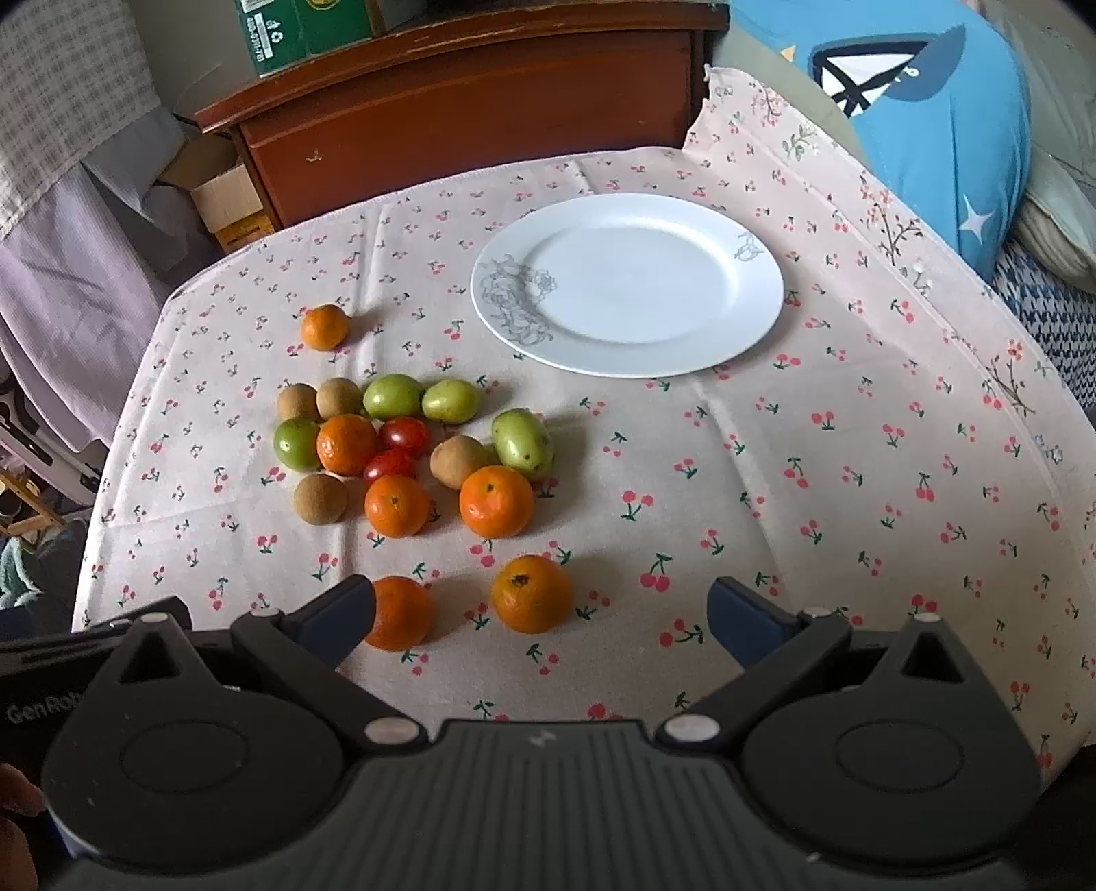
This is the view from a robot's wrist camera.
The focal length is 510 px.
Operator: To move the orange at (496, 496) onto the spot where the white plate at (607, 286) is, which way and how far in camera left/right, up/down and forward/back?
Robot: right: 2.4 inches / up: 5.1 inches / forward: 4.1 inches
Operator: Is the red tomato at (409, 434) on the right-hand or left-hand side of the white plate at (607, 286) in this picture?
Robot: left
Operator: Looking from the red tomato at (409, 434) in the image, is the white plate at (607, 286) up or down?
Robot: up
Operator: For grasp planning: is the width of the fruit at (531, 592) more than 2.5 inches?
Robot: no
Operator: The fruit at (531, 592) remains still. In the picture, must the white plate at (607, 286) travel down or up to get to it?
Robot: down
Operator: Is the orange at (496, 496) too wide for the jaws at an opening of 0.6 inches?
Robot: yes
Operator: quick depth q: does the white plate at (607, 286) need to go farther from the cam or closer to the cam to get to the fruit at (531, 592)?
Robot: closer
